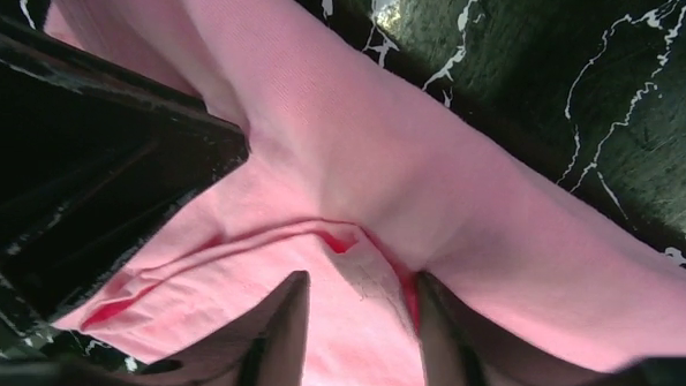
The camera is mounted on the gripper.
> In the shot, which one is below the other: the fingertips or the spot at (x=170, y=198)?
The fingertips
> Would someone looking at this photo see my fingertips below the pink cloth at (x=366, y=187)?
Yes
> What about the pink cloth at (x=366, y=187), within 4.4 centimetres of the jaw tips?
Yes
